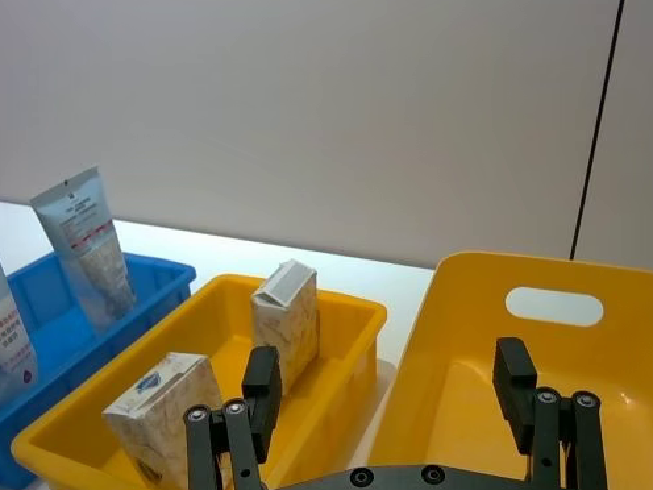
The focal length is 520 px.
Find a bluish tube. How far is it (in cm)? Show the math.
Location: (84, 245)
Opposite edges: (62, 265), (118, 239)
Size in the image = √((118 - 62)² + (265 - 239)²) = 62 px
True size ≈ 5.4 cm
Distance from the camera = focal length · true size / size in the image = 520 · 5.4 / 62 = 45.3 cm
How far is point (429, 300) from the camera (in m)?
0.403
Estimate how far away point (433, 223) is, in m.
0.640
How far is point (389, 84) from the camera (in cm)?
56.6
